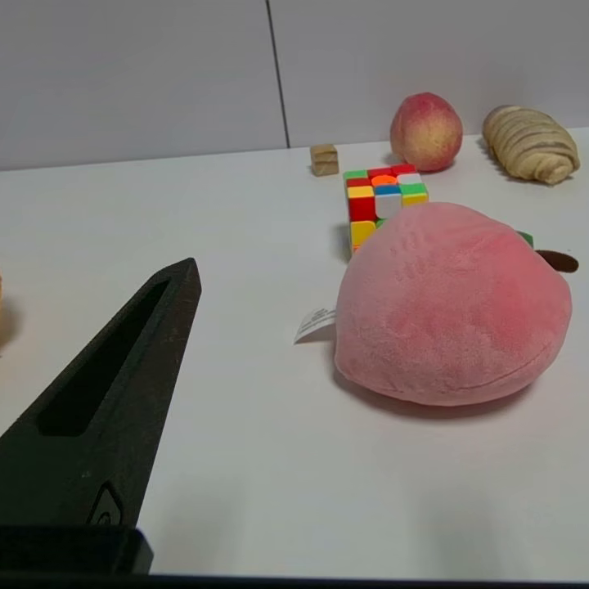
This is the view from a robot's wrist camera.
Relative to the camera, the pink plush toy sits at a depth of 23.5 cm.
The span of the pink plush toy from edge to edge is 11.2 cm.
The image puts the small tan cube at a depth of 55.9 cm.
